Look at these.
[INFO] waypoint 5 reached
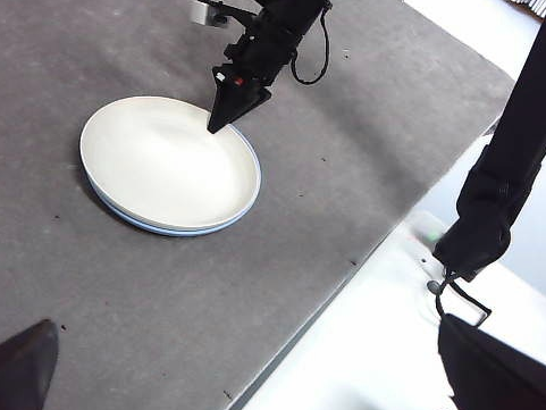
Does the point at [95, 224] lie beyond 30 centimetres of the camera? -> yep
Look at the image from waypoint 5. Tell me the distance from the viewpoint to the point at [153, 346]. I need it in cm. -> roughly 47 centimetres
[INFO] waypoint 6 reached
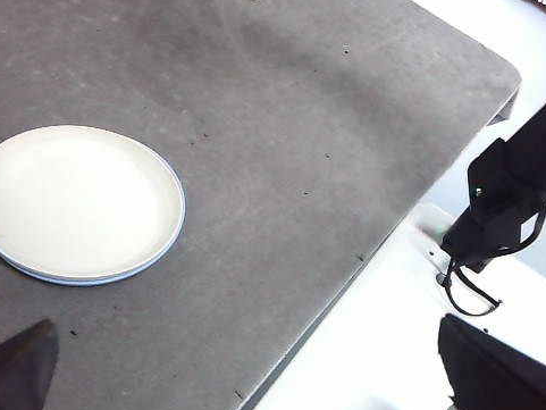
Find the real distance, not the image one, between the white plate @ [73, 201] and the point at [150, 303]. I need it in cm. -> roughly 14 centimetres
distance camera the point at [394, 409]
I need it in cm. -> roughly 50 centimetres
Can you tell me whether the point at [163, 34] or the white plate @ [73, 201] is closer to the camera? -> the white plate @ [73, 201]
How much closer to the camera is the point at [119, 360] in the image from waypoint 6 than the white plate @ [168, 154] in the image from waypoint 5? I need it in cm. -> 15 centimetres
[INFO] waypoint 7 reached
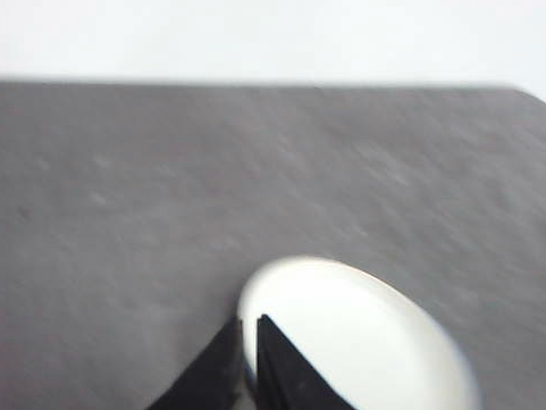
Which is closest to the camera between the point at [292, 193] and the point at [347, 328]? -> the point at [347, 328]
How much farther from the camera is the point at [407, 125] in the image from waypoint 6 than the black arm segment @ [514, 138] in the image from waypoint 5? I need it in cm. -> 26 centimetres
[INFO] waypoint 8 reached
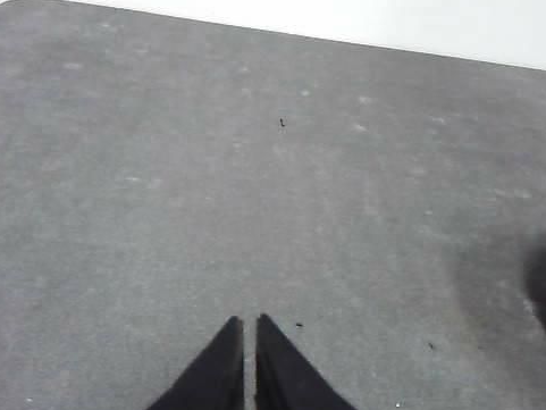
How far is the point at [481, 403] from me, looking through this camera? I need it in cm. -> roughly 26 centimetres
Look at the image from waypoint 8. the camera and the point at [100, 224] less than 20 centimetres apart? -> nope
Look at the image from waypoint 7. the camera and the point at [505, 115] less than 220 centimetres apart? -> yep
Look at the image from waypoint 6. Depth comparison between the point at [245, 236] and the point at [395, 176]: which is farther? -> the point at [395, 176]
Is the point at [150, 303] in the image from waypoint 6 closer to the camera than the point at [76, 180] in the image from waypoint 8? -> nope
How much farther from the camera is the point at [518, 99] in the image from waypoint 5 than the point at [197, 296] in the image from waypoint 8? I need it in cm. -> 24 centimetres
